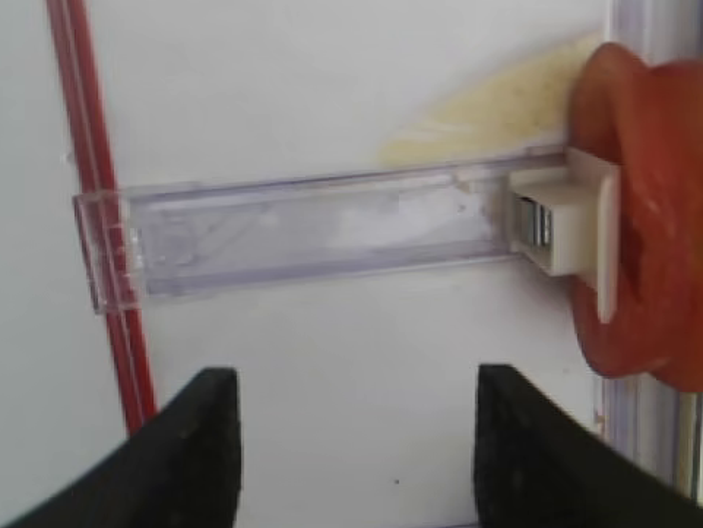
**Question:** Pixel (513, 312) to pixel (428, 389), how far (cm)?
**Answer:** I'd say 4.0 centimetres.

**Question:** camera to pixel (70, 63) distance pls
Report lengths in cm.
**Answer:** Depth: 21.2 centimetres.

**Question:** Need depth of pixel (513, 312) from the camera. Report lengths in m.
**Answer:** I'd estimate 0.245 metres.

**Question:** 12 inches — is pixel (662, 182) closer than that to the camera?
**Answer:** Yes

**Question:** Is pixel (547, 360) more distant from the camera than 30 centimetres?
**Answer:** No

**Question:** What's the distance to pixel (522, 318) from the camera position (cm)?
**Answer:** Its depth is about 24.6 centimetres.

